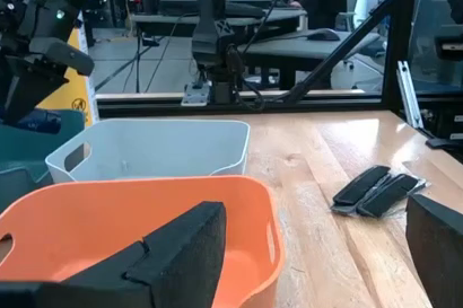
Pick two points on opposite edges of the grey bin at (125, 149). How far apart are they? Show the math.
Actual size ≈ 21.4 cm
Edges: (53, 152), (248, 143)
Size in the image = √((248 − 53)² + (152 − 143)²) = 195 px
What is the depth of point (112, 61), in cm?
346.8
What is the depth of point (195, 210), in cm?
9.2
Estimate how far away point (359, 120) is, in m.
0.73
